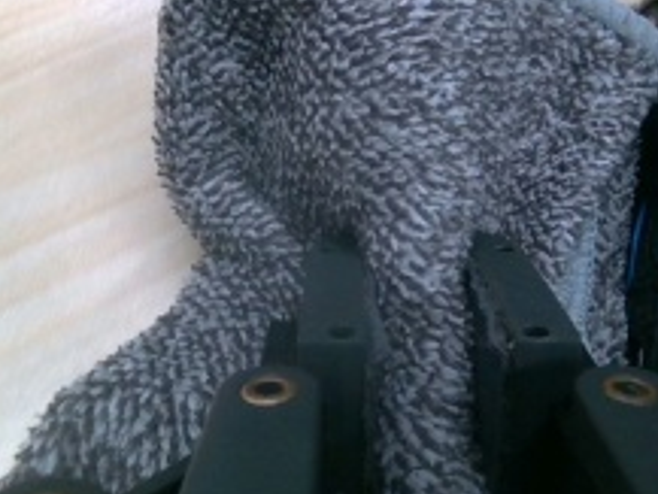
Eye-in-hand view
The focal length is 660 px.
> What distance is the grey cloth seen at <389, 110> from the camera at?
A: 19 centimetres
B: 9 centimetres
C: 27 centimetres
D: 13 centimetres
B
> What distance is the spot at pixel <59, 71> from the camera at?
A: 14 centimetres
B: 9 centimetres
A
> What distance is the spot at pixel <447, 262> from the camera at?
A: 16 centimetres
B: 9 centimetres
B
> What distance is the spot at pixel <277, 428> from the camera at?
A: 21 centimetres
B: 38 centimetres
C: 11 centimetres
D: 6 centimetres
D
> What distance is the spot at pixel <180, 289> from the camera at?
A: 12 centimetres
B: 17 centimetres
A
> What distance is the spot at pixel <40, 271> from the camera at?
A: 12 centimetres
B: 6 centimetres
A
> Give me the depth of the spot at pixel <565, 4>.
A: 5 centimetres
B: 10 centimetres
B
